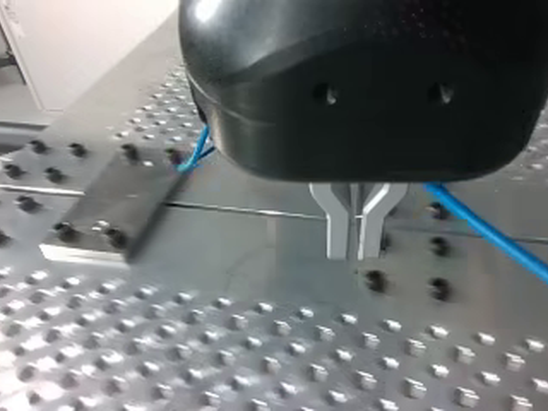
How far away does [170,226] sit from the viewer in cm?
30.0

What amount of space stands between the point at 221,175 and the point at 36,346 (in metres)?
0.145

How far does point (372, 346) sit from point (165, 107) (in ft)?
0.886

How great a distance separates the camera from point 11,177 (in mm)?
354

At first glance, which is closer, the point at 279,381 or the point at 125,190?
the point at 279,381

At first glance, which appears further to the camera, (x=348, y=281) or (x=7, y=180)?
(x=7, y=180)

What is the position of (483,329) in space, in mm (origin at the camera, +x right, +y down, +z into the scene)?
(93, 55, 224)

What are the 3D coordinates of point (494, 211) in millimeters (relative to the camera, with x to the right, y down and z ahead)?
(124, 3, 286)

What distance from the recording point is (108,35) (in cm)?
162.5

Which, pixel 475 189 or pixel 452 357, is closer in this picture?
pixel 452 357

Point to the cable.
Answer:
[547, 274]

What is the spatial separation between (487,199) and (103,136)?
26.7 cm

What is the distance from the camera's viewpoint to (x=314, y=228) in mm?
287

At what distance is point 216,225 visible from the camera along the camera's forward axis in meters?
0.298

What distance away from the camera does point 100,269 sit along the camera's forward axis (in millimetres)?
277

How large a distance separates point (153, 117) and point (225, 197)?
0.415 ft

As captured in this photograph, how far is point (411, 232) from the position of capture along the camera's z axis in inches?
10.95

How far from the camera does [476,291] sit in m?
0.241
